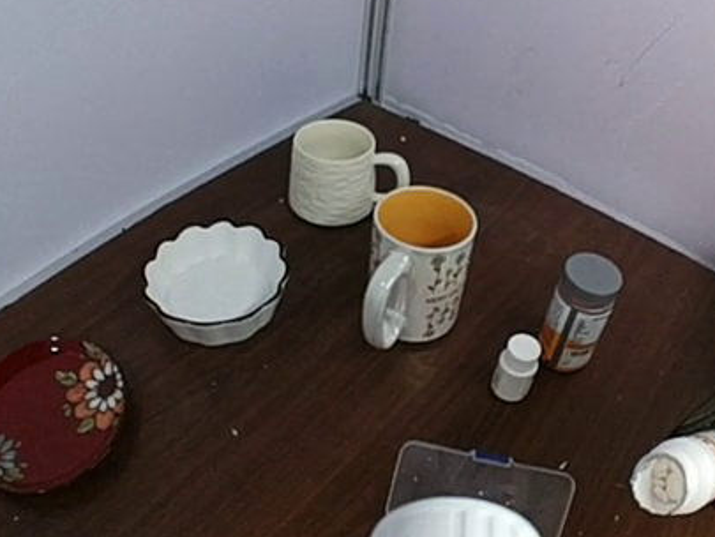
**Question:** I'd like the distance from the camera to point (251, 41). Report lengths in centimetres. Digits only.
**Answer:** 71.3

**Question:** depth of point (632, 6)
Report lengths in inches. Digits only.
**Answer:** 24.3

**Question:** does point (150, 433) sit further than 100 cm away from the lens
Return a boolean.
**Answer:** False

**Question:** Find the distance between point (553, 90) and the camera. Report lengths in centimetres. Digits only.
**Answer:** 75.1

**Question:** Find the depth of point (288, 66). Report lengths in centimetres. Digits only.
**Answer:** 78.8

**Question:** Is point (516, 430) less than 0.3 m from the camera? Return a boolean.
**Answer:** False

